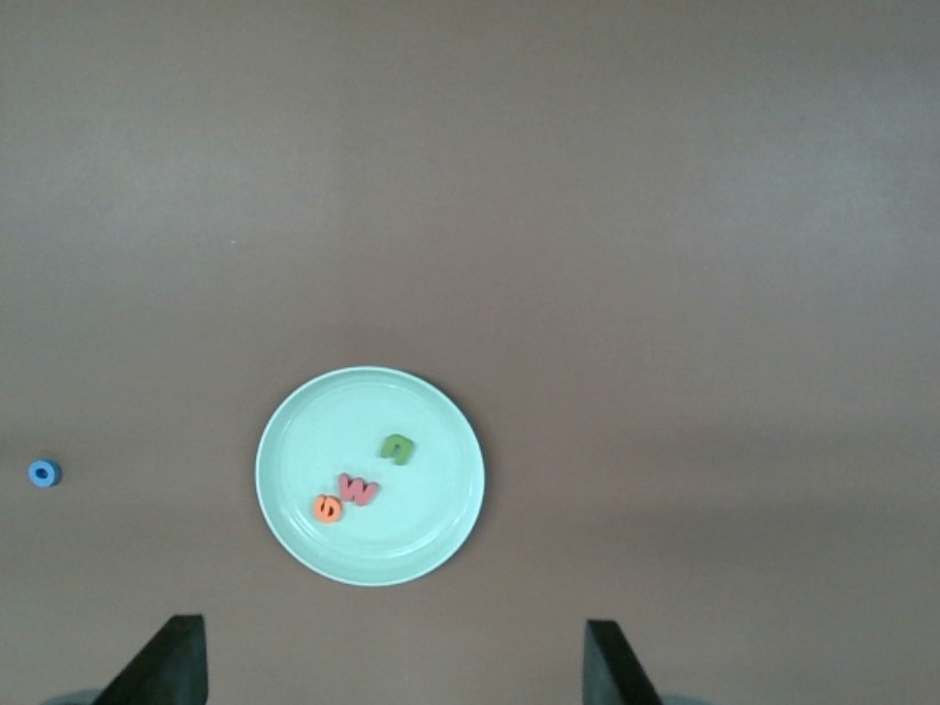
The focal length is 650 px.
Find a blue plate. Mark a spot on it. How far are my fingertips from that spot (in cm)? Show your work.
Where the fingertips would meet: at (400, 634), depth ~ 16.4 cm
Blue plate: at (326, 431), depth ~ 57.1 cm
Ahead = object depth - fingertip depth = 57.1 - 16.4 = 40.7 cm
Right of the fingertips ~ -9.2 cm
Down from the fingertips ~ -3.2 cm
Total distance = sqrt(ahead**2 + right**2 + down**2) = sqrt(40.7**2 + (-9.2)**2 + (-3.2)**2) = 41.8 cm
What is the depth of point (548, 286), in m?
0.55
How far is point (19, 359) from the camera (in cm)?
57.6
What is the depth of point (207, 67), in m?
0.53
